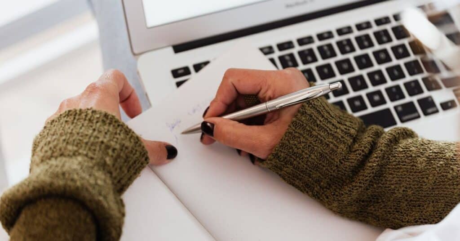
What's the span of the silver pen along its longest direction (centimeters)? 13.3
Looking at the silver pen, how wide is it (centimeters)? 0.9
